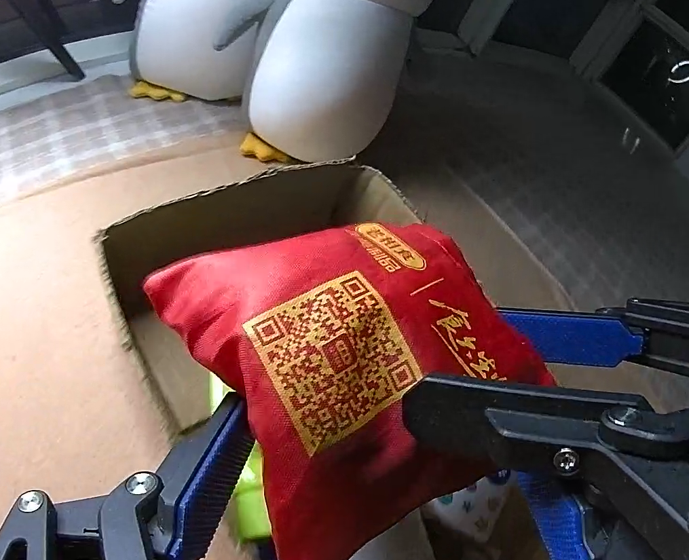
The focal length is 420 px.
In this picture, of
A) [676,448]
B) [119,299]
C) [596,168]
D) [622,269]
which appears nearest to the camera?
[676,448]

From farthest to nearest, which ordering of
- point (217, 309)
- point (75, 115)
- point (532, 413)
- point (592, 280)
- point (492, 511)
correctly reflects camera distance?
point (592, 280) → point (75, 115) → point (492, 511) → point (217, 309) → point (532, 413)

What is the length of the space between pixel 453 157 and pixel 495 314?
35.3cm

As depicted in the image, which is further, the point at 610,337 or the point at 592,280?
the point at 592,280

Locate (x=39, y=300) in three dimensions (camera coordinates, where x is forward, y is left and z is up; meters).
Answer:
(0.202, 0.184, -0.011)

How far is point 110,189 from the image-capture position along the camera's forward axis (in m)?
0.265

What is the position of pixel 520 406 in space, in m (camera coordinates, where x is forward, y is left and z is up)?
(0.077, -0.036, -0.026)

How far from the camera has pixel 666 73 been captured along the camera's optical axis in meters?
0.962

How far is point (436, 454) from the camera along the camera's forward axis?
0.097m

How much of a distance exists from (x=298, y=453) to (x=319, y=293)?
1.49 inches

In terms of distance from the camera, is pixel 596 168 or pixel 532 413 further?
pixel 596 168

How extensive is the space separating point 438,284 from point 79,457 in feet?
0.619

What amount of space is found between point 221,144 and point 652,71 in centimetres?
144.6

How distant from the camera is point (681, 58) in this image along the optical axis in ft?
2.921

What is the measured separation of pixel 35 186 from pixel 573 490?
1.152 feet

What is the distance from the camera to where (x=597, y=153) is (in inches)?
26.24

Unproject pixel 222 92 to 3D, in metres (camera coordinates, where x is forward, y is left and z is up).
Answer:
(0.353, 0.117, 0.175)

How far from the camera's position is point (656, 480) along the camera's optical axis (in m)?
0.047

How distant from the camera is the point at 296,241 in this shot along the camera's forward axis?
0.114 m

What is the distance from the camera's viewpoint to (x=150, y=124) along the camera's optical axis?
32.2cm

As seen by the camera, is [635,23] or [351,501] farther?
[635,23]

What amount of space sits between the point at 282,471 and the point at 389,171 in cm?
32.7

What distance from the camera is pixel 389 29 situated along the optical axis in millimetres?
253
